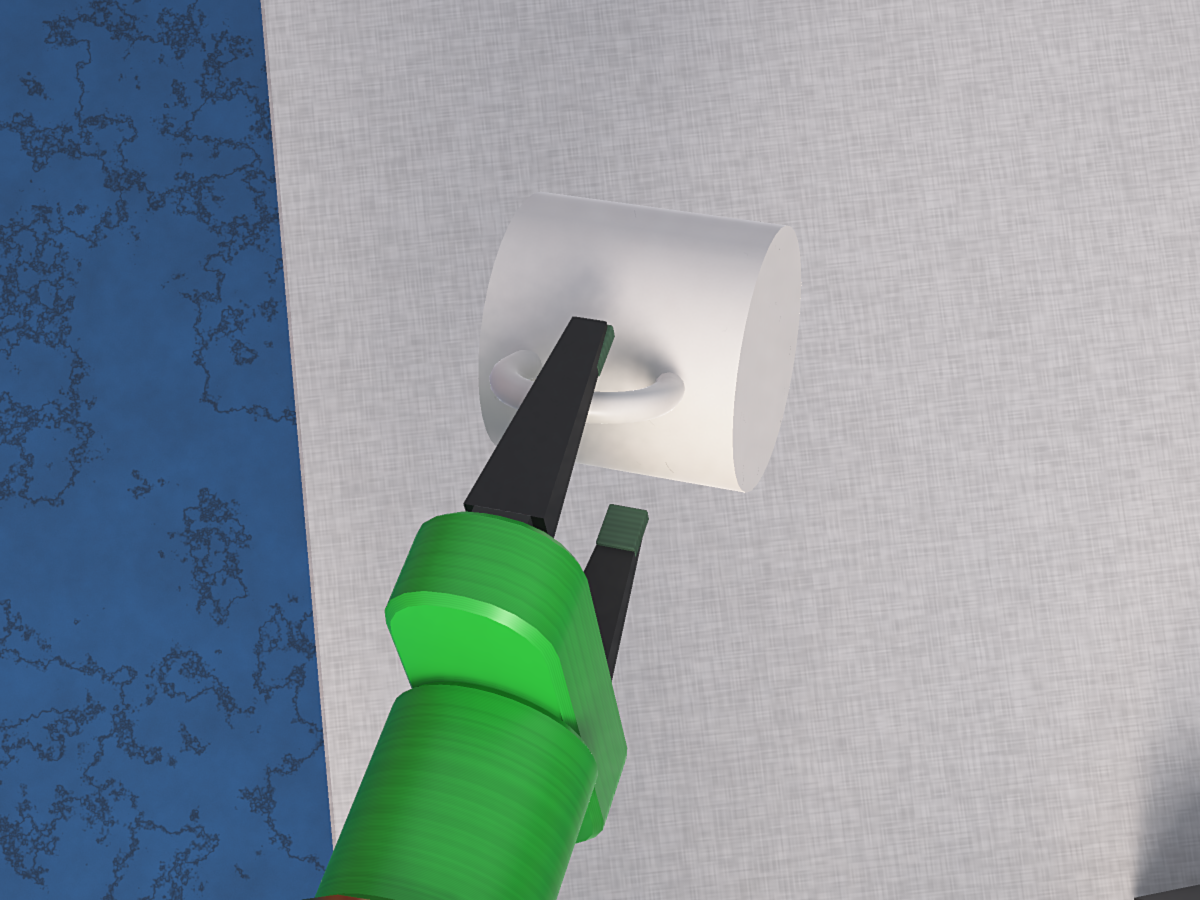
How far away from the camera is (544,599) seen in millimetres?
563

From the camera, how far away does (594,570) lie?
2.300 feet

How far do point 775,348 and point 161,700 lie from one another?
3.898 ft

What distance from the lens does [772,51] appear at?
1.056 meters

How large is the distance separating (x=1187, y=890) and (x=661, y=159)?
0.436m

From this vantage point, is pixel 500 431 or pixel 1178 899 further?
pixel 1178 899

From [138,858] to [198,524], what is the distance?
0.288 m

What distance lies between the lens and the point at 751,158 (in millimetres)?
1046

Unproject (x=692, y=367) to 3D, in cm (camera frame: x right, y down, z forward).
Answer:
(2.9, -2.6, 64.9)

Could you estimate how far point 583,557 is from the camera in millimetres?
1012

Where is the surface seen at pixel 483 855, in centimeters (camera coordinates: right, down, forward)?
(-3.2, 11.0, 56.0)

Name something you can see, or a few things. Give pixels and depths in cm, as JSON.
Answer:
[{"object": "mug", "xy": [670, 326], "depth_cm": 65.0}]

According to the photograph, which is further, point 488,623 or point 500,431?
point 500,431

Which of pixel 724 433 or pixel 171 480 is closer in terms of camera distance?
pixel 724 433

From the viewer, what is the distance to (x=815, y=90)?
105.2 centimetres

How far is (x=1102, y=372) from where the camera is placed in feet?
3.376

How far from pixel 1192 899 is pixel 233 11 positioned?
4.170 feet

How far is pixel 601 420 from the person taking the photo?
62.7 cm
